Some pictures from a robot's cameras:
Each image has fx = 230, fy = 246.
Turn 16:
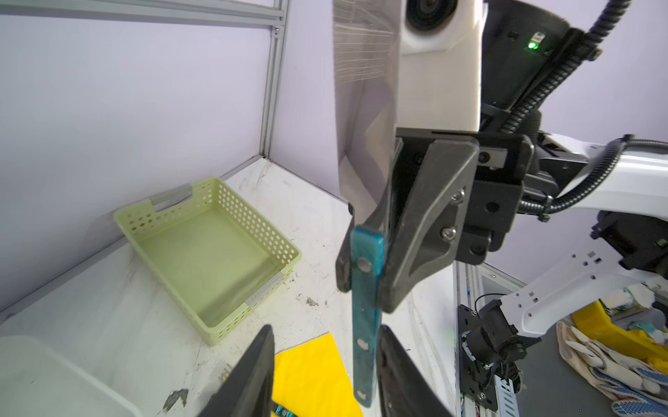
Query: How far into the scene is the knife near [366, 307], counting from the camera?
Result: The camera is 3.7 inches from the knife near [366, 307].
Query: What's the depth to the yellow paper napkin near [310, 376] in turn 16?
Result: About 15.9 inches from the camera.
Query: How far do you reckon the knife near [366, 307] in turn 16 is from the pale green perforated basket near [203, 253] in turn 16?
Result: About 19.8 inches, straight-line.
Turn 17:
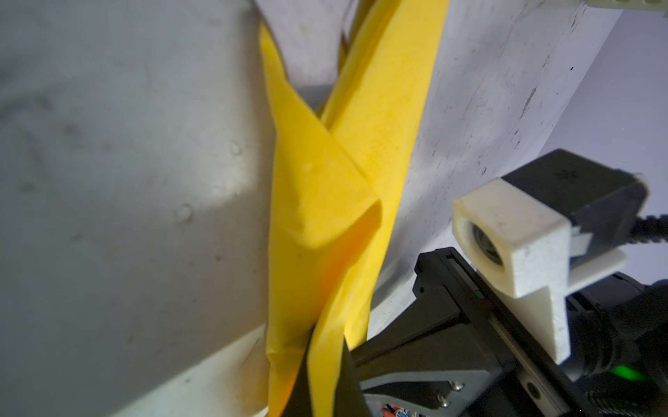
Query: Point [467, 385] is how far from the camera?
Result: Looks like 4.5 inches.
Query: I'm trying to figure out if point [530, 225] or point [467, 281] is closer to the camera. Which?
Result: It looks like point [530, 225] is nearer.
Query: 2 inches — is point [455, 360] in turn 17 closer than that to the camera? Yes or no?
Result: No.
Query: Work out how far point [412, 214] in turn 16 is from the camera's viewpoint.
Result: The camera is 3.8 inches from point [412, 214] in turn 16.
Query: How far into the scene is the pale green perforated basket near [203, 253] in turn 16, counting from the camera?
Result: It's about 19.9 inches away.
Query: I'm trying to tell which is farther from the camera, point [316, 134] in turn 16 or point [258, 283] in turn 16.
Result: Point [316, 134] in turn 16 is further away.
